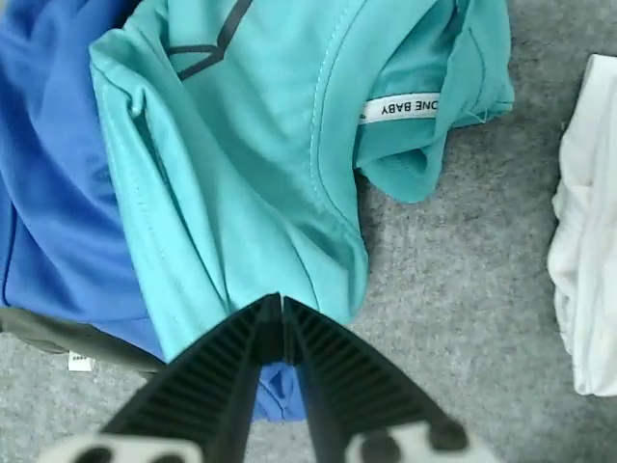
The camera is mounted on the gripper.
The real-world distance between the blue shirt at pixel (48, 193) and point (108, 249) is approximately 3.0 centimetres.
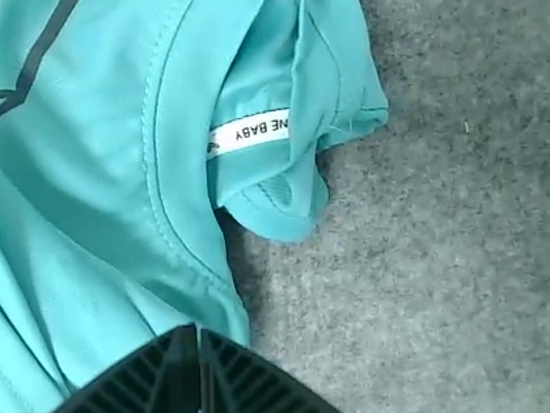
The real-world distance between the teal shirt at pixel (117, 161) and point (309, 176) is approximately 6.4 centimetres.
